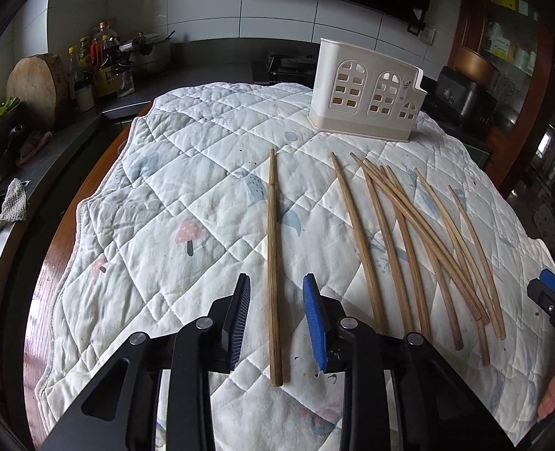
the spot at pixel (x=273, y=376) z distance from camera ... 11 centimeters
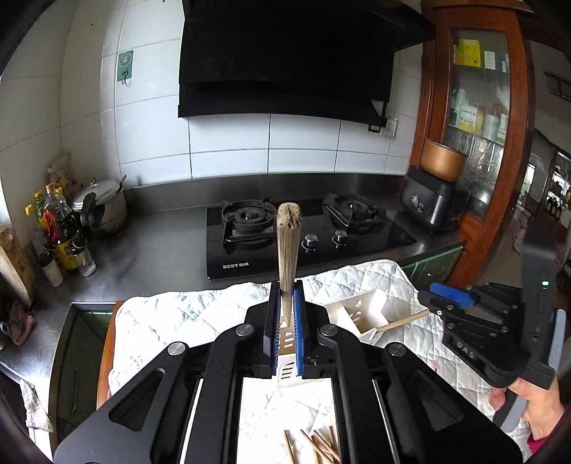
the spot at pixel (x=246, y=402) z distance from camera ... 27 centimeters
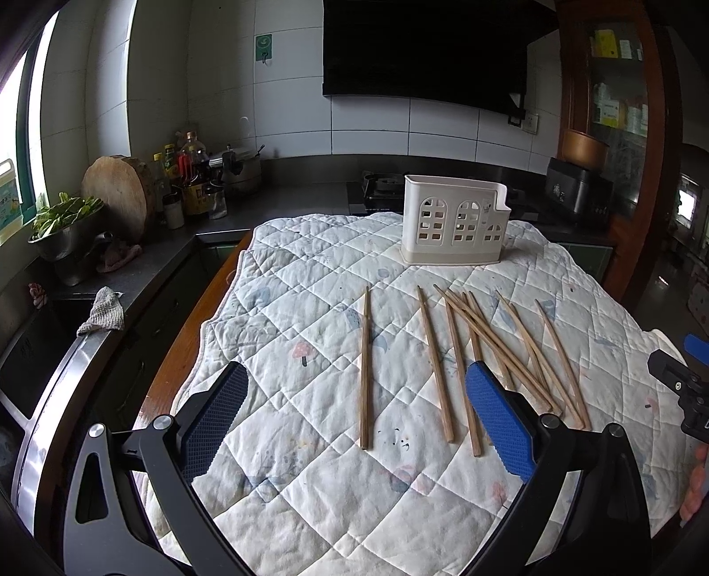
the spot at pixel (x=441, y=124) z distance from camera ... 101 centimeters
